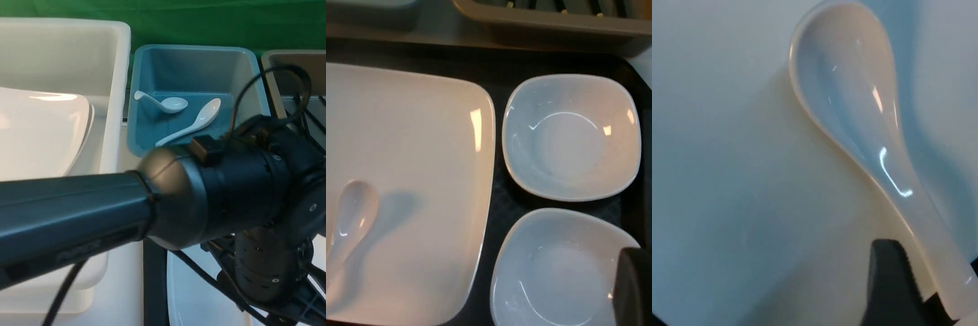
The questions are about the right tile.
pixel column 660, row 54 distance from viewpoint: 5.9 in.
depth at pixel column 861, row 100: 6.4 in.
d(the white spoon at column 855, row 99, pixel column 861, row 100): 0.1 in.
